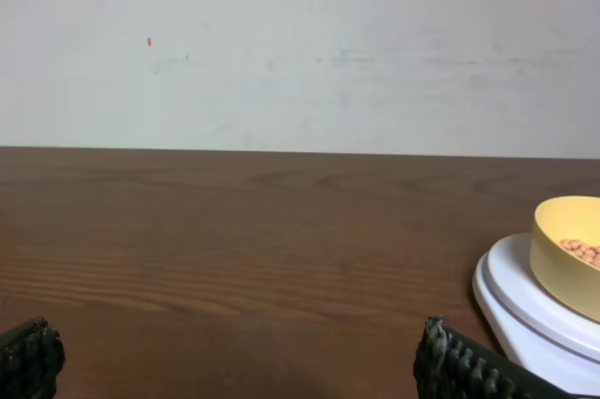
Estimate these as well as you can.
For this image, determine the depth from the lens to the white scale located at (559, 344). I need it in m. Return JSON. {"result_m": 0.258}
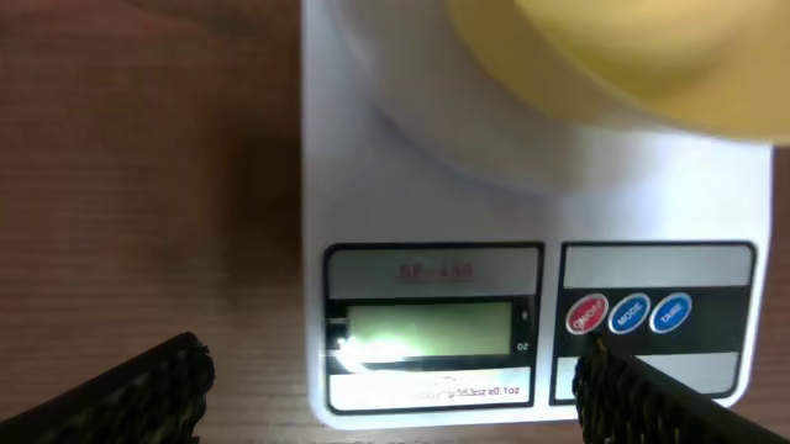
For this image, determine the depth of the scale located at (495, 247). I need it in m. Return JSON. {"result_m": 0.123}
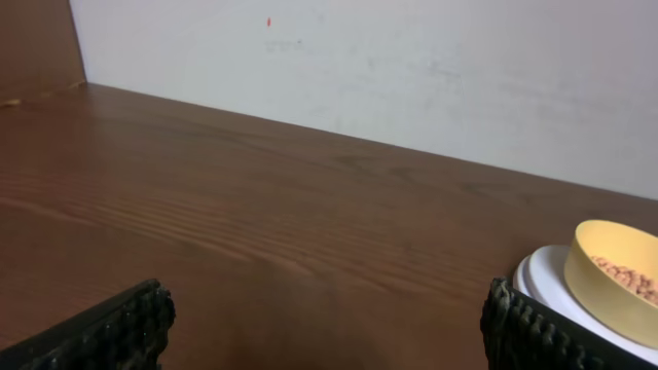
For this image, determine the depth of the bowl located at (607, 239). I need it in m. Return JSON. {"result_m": 0.324}
